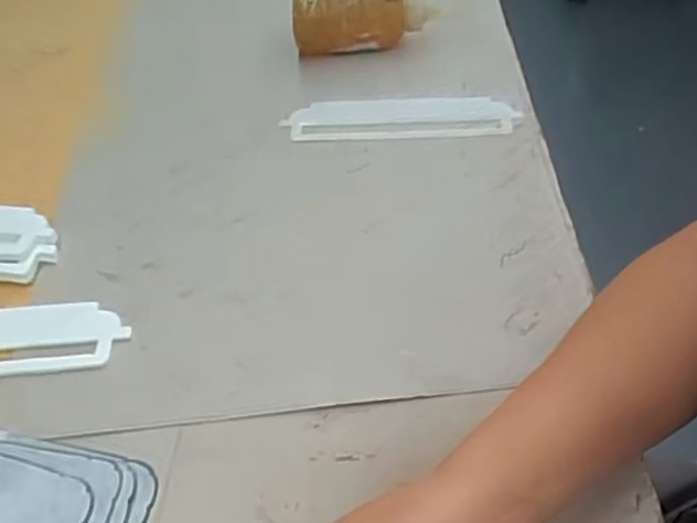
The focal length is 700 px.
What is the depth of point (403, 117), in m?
0.579
